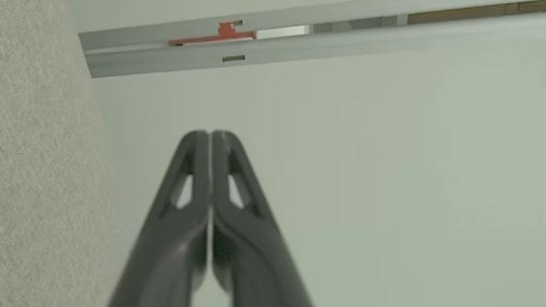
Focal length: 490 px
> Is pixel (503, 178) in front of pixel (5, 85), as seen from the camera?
no
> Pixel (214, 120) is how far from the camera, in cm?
81.2
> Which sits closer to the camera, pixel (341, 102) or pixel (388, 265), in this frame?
pixel (341, 102)
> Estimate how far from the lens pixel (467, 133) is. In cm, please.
88.1
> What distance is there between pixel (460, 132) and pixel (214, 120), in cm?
41.9
